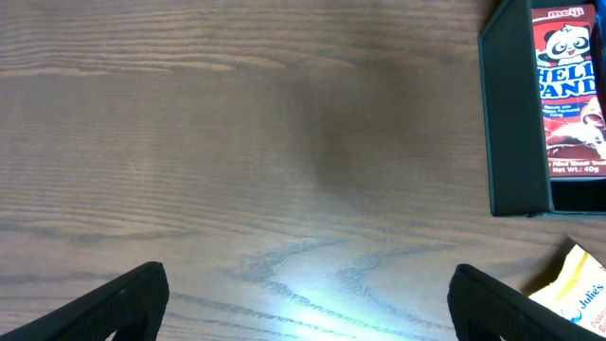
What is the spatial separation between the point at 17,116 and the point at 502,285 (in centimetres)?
51.0

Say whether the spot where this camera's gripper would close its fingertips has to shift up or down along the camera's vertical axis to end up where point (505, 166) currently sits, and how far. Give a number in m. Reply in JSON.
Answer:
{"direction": "up", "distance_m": 0.038}

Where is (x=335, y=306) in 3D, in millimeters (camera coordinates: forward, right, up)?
(288, 28, -127)

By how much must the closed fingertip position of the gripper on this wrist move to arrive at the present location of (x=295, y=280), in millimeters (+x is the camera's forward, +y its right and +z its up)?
(201, -8, -72)

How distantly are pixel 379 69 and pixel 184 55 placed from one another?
22.2 centimetres

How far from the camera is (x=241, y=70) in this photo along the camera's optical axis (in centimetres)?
34.1

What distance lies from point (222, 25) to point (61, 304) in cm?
35.5

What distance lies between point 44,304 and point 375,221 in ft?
1.198

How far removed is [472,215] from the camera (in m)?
0.284

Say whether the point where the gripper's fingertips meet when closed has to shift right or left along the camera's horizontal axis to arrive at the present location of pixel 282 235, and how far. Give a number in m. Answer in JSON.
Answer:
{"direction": "left", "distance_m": 0.022}

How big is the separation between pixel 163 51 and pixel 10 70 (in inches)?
8.20

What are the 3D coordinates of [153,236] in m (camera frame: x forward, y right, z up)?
(0.324, -0.161, -0.069)

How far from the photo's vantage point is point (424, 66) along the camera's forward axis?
31.3cm

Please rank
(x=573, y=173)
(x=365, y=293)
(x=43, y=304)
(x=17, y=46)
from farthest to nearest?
(x=17, y=46), (x=43, y=304), (x=365, y=293), (x=573, y=173)

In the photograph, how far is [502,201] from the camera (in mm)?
268

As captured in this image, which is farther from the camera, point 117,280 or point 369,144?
point 369,144

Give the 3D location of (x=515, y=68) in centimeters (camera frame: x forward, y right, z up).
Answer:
(24.4, 16.8, 8.2)

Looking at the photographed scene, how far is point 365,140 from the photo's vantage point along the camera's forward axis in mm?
309

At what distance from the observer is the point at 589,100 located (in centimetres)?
23.2

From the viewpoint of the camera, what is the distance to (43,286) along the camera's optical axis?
33.3 centimetres

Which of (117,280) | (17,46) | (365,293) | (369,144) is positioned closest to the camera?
(117,280)

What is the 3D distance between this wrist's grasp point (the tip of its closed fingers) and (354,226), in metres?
0.209

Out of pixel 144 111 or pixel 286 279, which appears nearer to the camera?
pixel 286 279

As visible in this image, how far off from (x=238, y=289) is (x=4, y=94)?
0.385m

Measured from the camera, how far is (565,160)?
23.6cm

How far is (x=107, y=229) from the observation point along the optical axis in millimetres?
333
